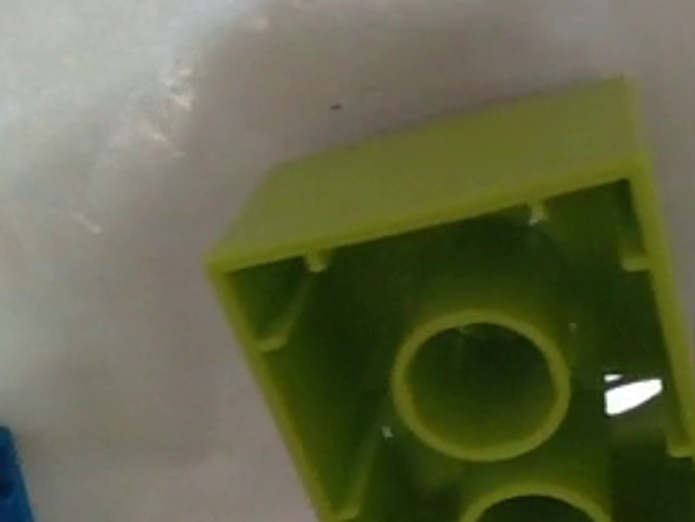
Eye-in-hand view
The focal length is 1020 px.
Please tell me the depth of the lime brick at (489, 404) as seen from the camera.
8.1 cm.
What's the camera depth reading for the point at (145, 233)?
10.1 cm.
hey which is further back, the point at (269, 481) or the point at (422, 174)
The point at (269, 481).
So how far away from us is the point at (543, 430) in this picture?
7.7 cm.
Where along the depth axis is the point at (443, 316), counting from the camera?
7.4 cm.
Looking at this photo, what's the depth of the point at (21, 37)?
9.4 cm.
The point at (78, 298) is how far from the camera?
10.6 cm.
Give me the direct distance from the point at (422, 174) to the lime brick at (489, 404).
1.9 cm.
